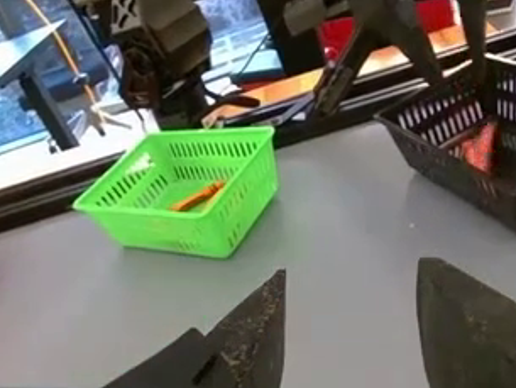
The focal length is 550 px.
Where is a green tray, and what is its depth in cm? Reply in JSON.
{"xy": [180, 160], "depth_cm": 53.0}
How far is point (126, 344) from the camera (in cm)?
38.2
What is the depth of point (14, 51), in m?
2.06
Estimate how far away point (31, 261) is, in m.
0.52
